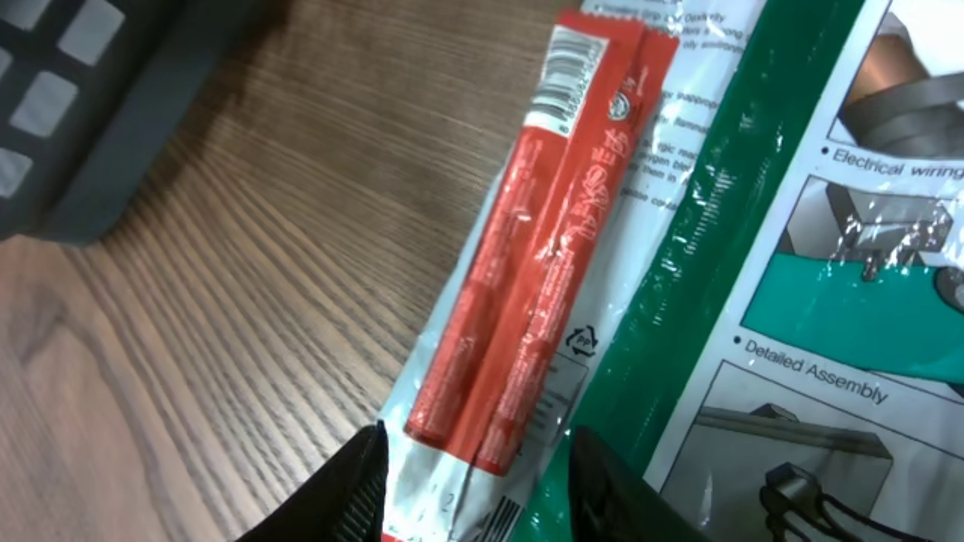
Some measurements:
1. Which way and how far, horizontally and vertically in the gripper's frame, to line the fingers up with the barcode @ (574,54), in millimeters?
right: 26 mm; up: 69 mm
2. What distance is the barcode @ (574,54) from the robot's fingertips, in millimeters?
102 mm
